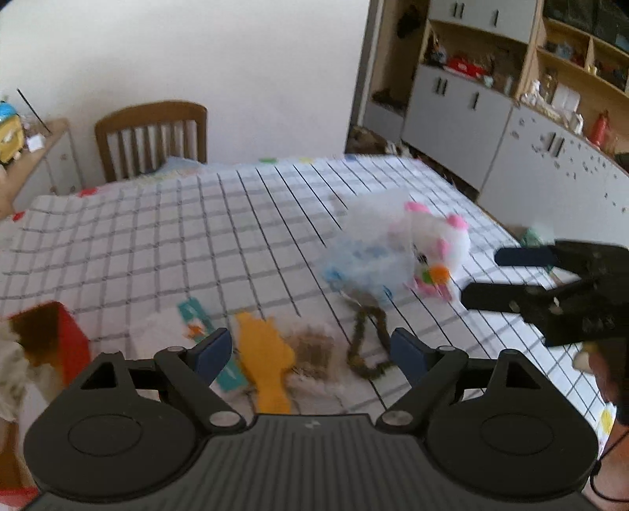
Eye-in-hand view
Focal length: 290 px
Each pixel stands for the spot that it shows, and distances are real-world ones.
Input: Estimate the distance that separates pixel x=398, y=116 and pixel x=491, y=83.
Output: 1064 millimetres
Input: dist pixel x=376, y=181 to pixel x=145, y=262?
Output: 456 millimetres
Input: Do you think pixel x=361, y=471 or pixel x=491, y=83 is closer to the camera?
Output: Pixel x=361, y=471
